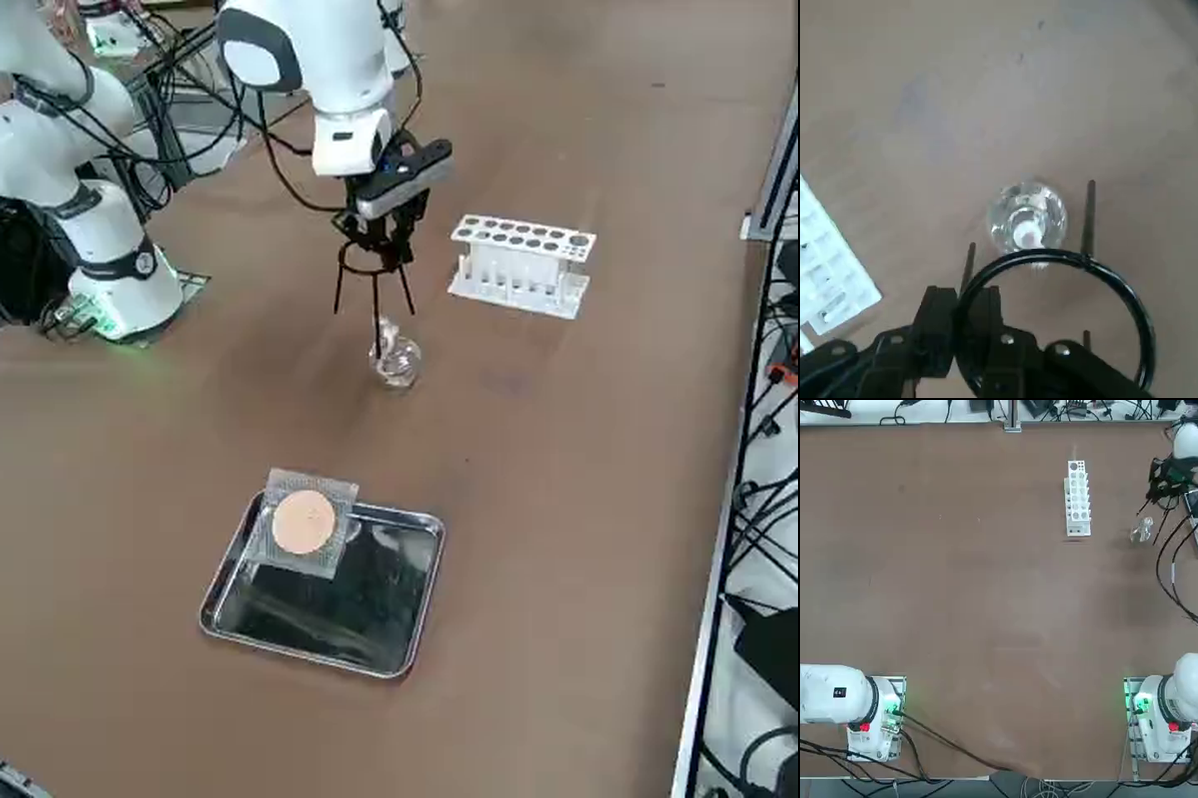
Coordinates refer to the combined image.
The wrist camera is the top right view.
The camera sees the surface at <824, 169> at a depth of 363 millimetres.
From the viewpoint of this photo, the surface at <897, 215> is 366 millimetres away.
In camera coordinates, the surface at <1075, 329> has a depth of 372 millimetres.
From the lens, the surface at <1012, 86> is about 335 millimetres away.
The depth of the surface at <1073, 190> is 347 millimetres.
